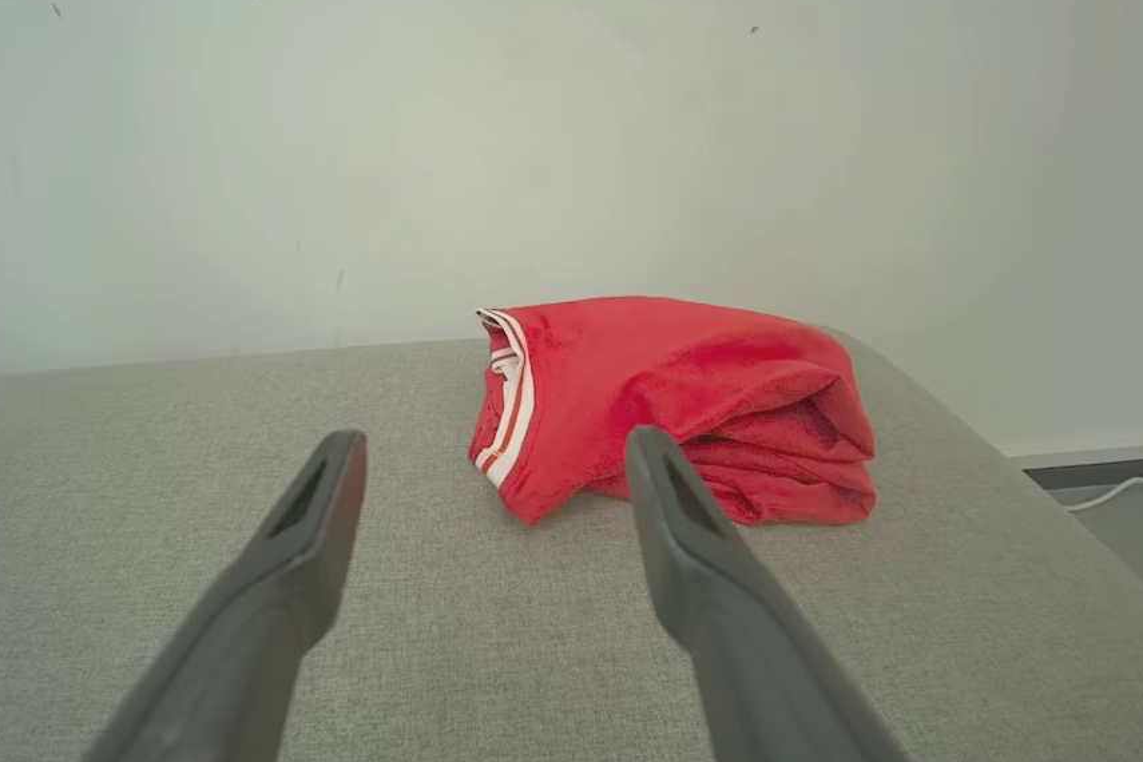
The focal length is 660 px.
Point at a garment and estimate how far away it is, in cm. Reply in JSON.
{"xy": [694, 392], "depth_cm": 30.8}
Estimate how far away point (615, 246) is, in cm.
62.3
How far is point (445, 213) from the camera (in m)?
0.60
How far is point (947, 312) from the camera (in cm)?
68.0
